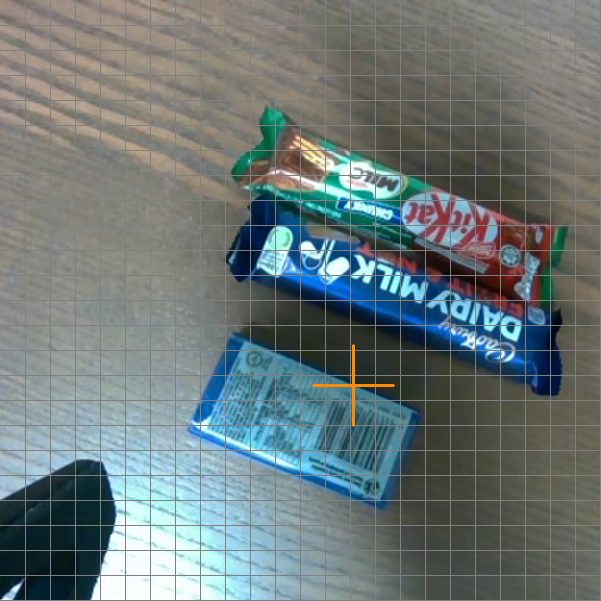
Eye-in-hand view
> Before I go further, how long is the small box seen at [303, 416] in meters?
Around 0.075 m.
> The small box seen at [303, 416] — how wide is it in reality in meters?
Around 0.037 m.
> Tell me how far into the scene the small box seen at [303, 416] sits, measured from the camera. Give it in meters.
Around 0.195 m.
